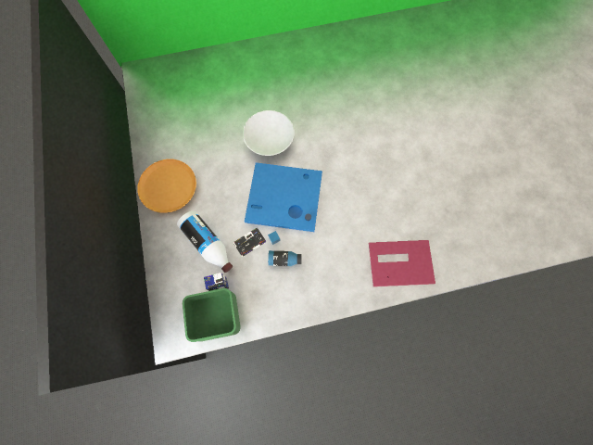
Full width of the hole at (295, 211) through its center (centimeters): 4.4
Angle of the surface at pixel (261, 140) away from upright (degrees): 89
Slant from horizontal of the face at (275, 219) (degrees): 0
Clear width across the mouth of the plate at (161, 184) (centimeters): 17.9
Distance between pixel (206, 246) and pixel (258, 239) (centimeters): 15.7
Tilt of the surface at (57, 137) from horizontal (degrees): 90
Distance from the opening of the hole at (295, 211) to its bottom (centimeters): 1.5
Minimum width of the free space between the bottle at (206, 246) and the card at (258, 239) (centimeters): 3.3
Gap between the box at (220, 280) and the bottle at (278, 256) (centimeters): 12.6
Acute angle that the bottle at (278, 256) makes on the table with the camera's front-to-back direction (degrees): 87
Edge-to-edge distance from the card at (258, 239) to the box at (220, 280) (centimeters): 7.5
